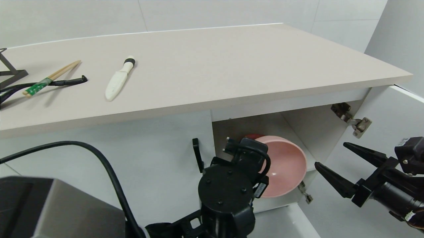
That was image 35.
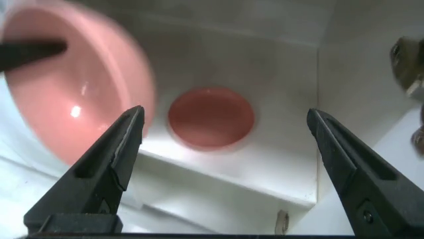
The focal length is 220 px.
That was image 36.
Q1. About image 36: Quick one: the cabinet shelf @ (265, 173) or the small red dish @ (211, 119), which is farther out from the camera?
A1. The small red dish

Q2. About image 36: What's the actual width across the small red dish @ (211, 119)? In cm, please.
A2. 17.5 centimeters

